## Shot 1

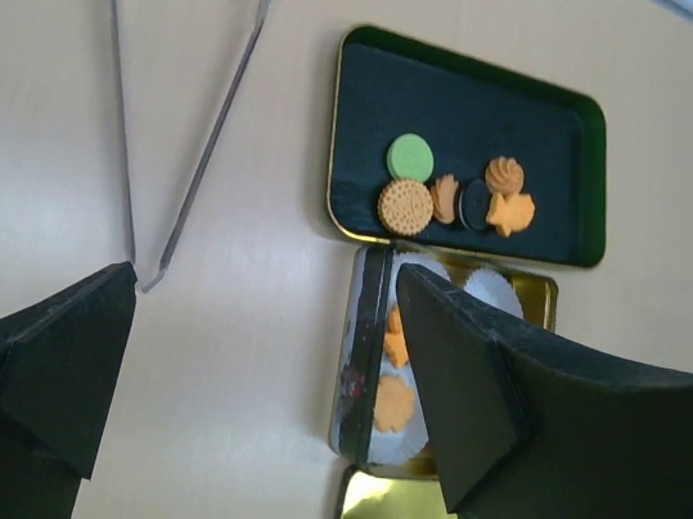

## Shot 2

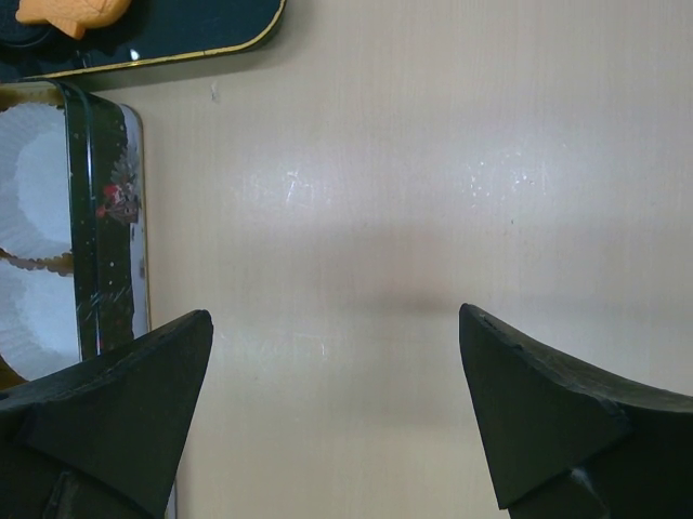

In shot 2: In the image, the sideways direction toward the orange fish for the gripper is left.
